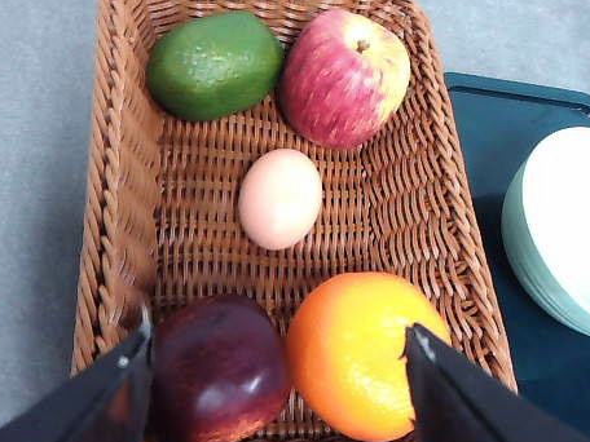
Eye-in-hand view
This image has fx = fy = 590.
Suppose the green fruit at 215,63 leans over sideways onto the apple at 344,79. Which side of the green fruit at 215,63 should be propped, right or left, camera's view? right
If crop_x is updated from the apple's center x to the green fruit at 215,63's center x, does the crop move toward the right or left? left
If this photo were rotated 180 degrees, which would then sit nearer the top edge, the orange at 348,328 or the green fruit at 215,63? the orange
